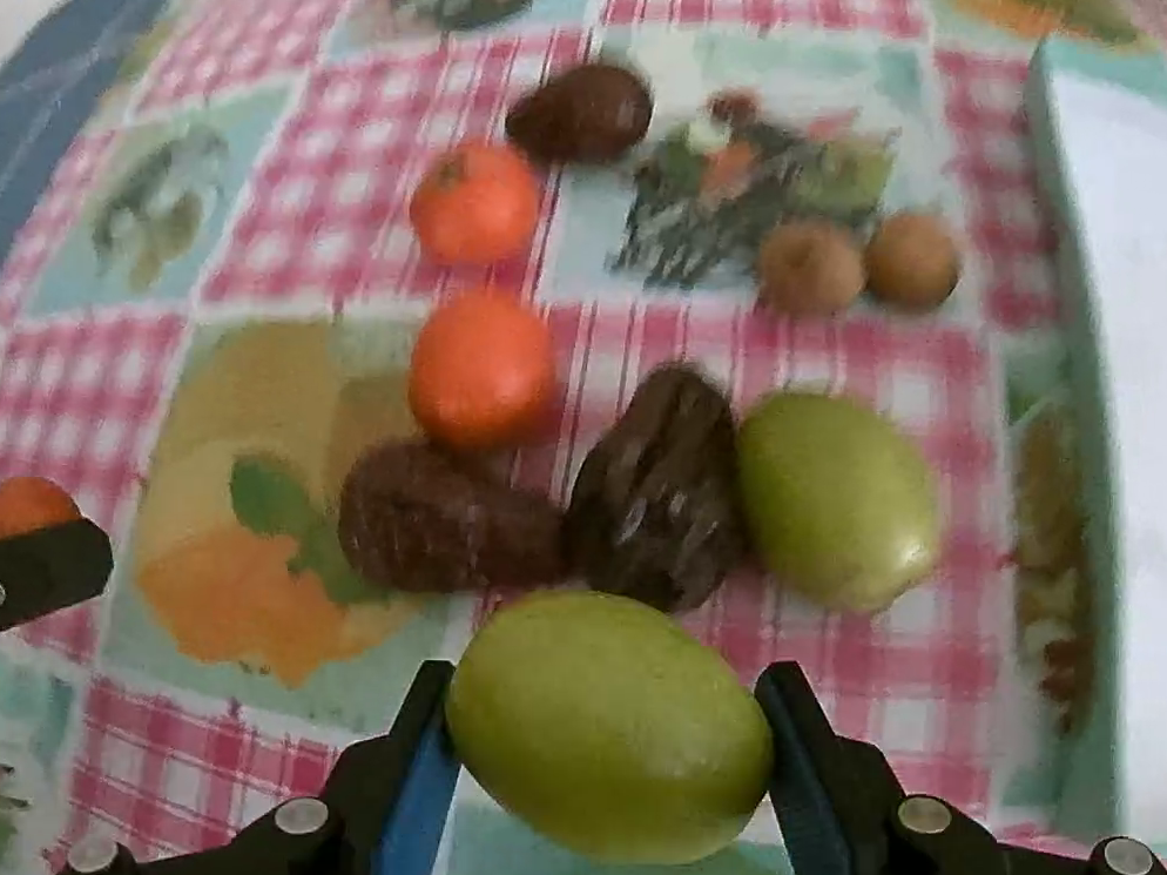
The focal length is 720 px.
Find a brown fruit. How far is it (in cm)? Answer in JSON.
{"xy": [813, 273], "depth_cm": 16.3}
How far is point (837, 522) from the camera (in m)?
0.13
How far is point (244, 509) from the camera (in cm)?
18.6
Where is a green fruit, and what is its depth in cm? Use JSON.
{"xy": [597, 718], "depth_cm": 9.3}
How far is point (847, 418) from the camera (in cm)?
13.7
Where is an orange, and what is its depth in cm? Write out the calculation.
Position in the image: (486, 352)
Edge pixels: (482, 291), (482, 448)
Size in pixels = 448 - 291 = 157 px
Real size ≈ 3.5 cm
Distance from the camera = focal length * real size / size in pixels = 720 * 3.5 / 157 = 16.1 cm
